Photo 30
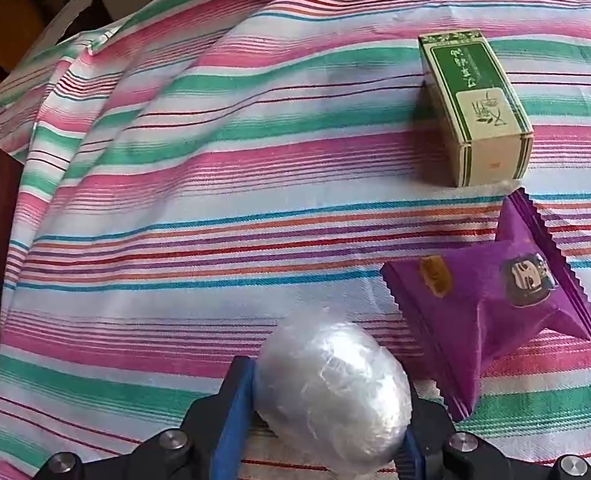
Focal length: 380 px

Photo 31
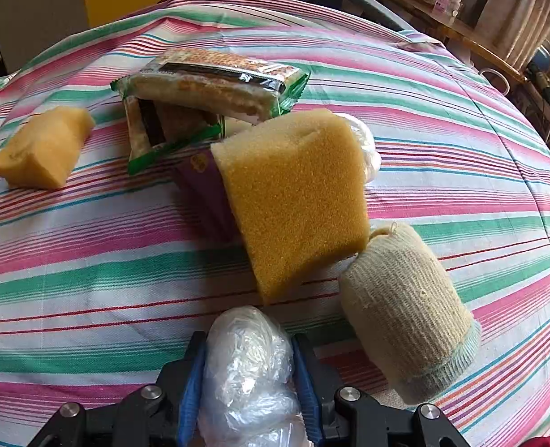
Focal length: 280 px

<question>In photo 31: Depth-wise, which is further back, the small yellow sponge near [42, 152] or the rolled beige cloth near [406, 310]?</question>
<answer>The small yellow sponge.</answer>
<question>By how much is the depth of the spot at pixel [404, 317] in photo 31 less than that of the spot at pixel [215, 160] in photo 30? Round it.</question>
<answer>10 cm.</answer>
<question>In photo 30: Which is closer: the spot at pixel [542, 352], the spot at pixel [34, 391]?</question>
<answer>The spot at pixel [542, 352].</answer>
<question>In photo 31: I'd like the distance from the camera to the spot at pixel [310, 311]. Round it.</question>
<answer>About 12 cm.</answer>
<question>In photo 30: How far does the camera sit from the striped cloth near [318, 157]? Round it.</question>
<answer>About 17 cm.</answer>
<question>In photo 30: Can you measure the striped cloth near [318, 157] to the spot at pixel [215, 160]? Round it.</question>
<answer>About 5 cm.</answer>
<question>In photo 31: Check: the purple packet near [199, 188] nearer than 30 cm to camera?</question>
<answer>Yes.</answer>
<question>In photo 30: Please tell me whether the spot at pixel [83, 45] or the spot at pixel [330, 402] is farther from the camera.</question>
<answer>The spot at pixel [83, 45].</answer>
